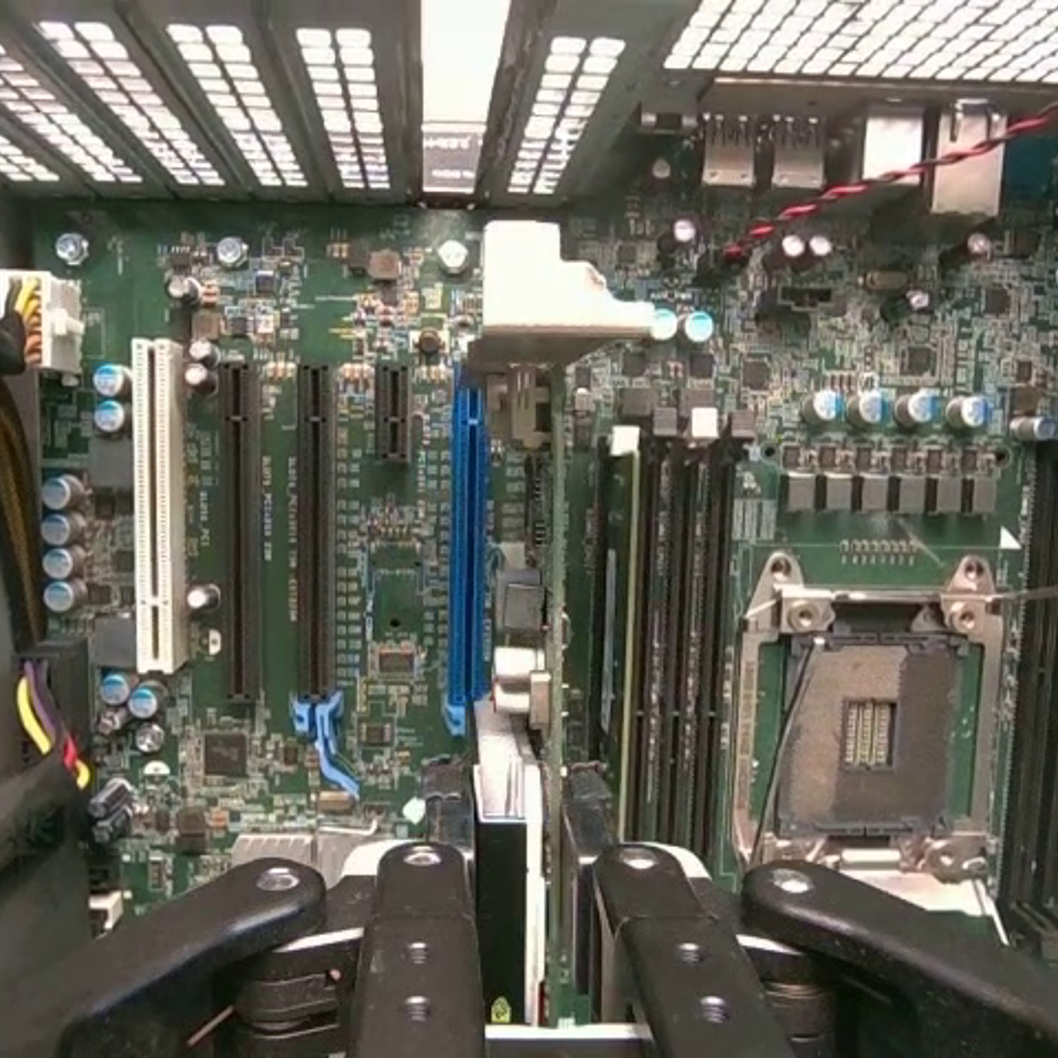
estimated width of the empty square processor socket at 873,739	7.8 cm
sensor-to-empty square processor socket at 873,739 distance	24.7 cm
